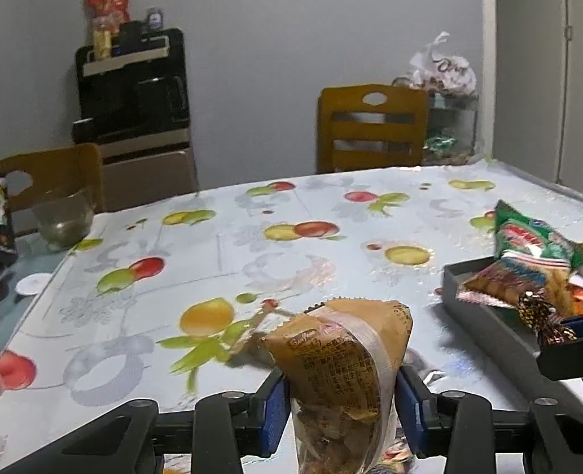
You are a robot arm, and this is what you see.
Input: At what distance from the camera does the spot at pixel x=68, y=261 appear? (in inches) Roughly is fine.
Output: It's 22 inches away.
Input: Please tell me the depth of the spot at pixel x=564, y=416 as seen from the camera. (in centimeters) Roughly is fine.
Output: Looks like 7 centimeters.
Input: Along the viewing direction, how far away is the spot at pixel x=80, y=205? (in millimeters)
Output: Maybe 621 millimeters.
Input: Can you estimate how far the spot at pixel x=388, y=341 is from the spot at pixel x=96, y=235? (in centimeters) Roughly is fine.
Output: ~62 centimeters
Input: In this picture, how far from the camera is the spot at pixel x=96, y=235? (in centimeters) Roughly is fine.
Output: I'd estimate 64 centimeters.
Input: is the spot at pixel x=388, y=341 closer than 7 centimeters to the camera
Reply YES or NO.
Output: NO.
